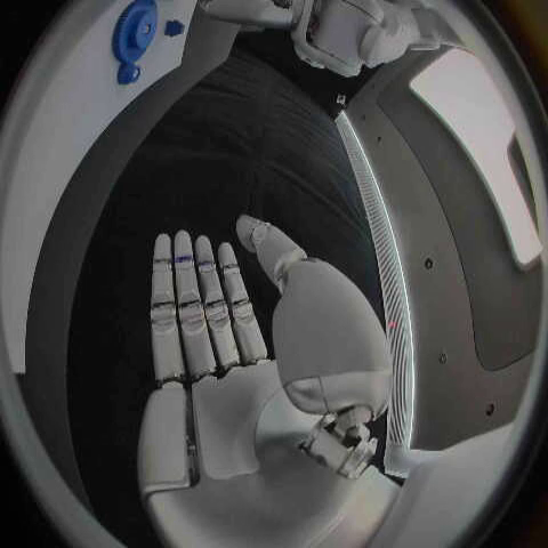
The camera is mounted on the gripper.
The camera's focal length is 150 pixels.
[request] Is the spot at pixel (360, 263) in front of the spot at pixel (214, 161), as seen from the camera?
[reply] no
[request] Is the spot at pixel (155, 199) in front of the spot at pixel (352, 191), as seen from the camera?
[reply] yes
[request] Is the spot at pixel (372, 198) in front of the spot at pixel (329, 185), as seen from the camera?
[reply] no
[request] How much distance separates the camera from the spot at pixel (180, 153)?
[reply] 21.2 inches
